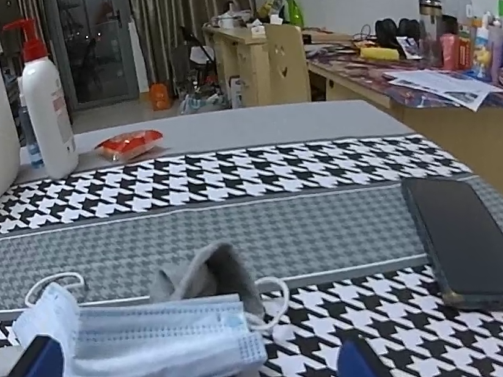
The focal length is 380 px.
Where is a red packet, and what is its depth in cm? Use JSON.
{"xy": [132, 142], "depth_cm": 42.8}
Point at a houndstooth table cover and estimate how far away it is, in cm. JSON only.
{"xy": [321, 182], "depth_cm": 34.3}
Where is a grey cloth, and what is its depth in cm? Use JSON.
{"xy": [217, 274], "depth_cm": 19.6}
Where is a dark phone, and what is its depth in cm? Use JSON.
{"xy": [468, 243], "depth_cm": 22.3}
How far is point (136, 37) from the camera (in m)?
3.41
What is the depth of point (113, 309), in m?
0.14
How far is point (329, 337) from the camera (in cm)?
19.7
